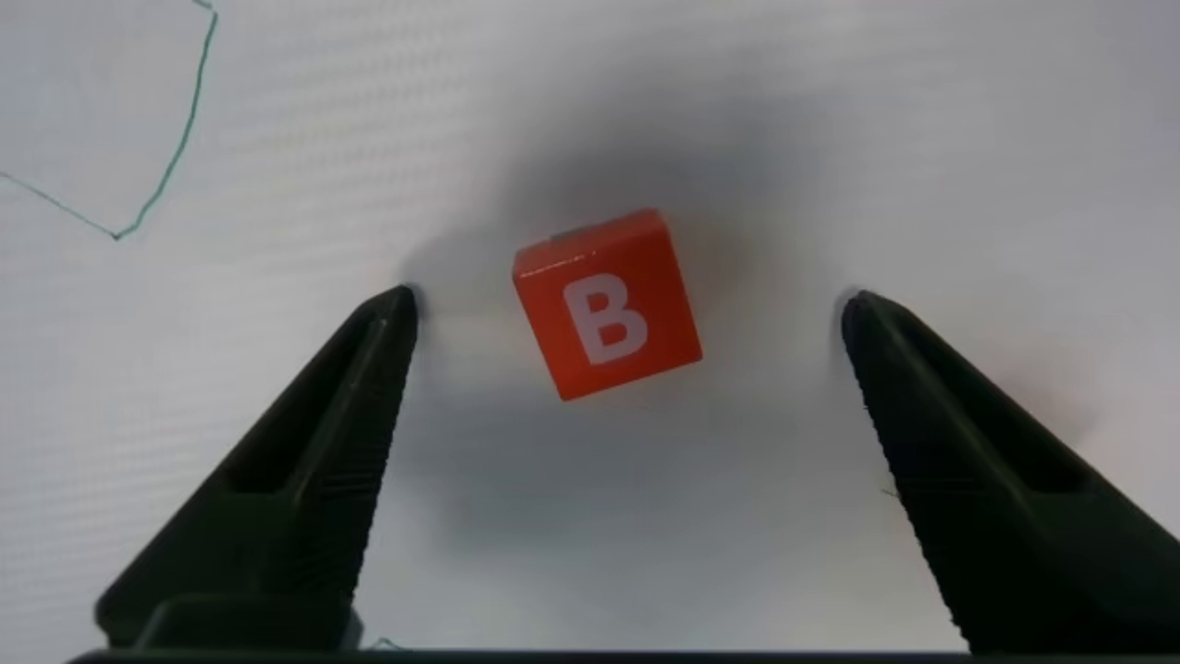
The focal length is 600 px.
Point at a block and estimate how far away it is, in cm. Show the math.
Location: (600, 286)
Opposite edges: (583, 230), (629, 380)
Size in pixels = √((629 − 583)² + (380 − 230)²) = 157 px
Real size ≈ 3.1 cm
Depth = focal length × real size ÷ size in pixels = 600 × 3.1 ÷ 157 = 11.8 cm
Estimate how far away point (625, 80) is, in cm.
11.1
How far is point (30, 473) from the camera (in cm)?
14.0
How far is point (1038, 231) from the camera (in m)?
0.126
